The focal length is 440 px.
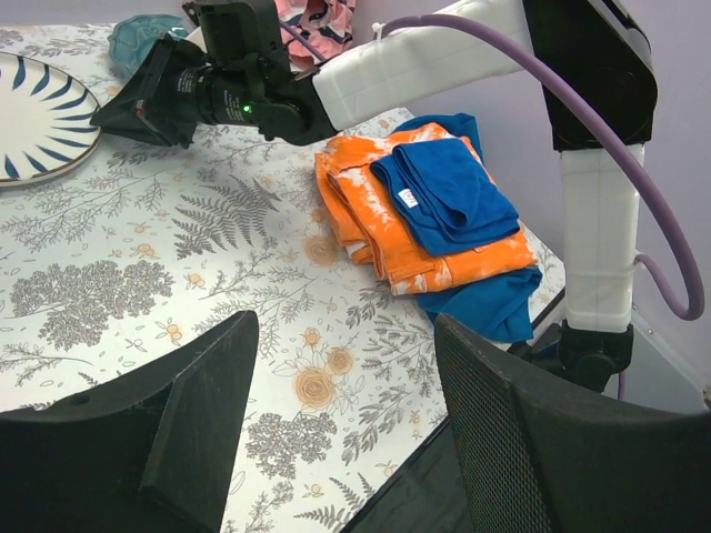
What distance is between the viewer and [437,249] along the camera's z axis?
50.9 cm

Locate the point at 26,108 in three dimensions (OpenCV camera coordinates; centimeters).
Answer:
(-35.4, -17.9, 47.5)

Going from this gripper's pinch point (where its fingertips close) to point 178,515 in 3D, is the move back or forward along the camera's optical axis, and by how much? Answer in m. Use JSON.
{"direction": "back", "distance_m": 0.064}

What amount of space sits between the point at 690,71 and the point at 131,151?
0.693 m

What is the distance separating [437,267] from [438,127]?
27.3 centimetres

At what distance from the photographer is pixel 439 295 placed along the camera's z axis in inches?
20.70

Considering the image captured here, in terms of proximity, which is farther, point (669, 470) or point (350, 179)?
point (350, 179)

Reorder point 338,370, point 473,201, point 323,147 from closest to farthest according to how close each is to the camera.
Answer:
point 338,370 < point 473,201 < point 323,147

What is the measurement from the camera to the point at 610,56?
0.886ft

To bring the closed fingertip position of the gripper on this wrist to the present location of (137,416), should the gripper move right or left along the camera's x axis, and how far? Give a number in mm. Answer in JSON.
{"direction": "left", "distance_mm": 32}

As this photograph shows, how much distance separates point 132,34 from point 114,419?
0.687 meters

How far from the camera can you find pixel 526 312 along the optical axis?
1.901 feet

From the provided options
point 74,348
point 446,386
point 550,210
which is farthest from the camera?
point 550,210

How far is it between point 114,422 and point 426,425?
1.386 ft

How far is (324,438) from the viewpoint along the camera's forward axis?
15.75 inches

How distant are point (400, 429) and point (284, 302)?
6.90 inches

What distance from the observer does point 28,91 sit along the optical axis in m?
0.489

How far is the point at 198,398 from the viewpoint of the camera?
3.76 inches

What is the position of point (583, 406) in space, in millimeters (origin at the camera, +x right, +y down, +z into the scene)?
(39, 23, 72)

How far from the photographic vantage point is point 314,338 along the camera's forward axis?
0.455 meters

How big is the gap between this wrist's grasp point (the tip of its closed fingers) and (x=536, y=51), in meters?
0.249

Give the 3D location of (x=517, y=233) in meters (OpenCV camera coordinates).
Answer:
(0.226, -0.049, 0.575)

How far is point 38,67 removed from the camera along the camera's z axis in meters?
0.512

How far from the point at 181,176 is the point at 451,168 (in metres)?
0.337

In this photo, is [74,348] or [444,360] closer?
[444,360]

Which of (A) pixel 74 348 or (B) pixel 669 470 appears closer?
(B) pixel 669 470

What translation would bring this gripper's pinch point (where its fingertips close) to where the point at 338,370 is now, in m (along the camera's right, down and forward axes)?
(-0.007, 0.084, 0.295)
